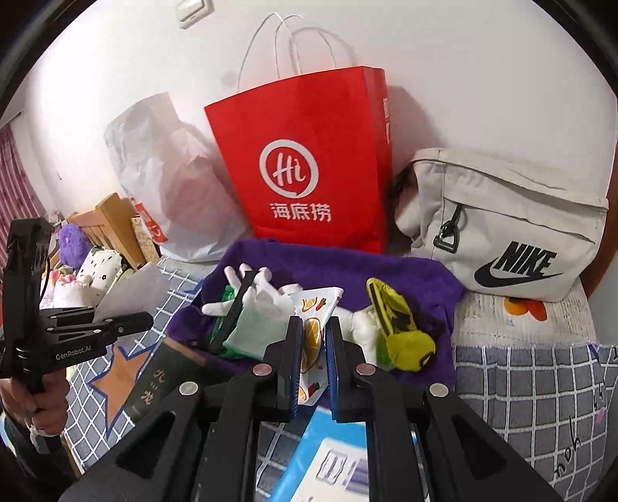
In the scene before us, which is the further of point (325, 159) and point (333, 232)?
point (333, 232)

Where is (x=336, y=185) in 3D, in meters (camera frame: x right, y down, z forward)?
(0.028, -0.096, 0.283)

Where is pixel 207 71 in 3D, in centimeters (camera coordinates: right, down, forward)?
(-20.4, -37.0, 31.3)

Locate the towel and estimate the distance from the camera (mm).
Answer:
[348, 267], 339 mm

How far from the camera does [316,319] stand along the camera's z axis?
0.118 m

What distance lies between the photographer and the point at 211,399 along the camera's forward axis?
6.2 centimetres

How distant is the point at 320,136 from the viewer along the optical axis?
0.245 meters

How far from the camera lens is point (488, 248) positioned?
23.0 cm

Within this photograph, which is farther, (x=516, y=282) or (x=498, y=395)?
(x=516, y=282)

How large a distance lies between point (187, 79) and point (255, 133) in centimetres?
29.2

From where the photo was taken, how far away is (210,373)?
23.0 cm

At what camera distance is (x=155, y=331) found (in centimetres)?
33.3

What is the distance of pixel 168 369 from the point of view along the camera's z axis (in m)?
0.211

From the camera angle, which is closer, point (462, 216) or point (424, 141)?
point (462, 216)

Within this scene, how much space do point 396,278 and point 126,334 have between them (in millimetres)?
322

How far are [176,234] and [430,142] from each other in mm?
444

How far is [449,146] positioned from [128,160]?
0.507m

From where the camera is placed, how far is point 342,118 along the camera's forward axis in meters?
0.222
